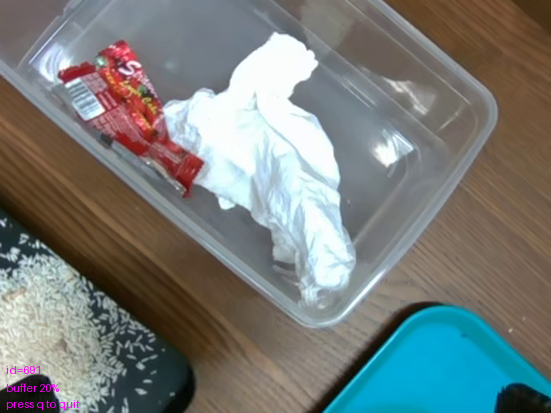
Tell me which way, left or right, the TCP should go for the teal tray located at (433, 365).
right
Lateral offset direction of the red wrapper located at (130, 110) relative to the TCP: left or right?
left
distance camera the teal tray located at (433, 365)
37.3 cm
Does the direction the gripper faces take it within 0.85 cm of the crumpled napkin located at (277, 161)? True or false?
false
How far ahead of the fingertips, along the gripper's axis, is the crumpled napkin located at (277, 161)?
24.1 cm
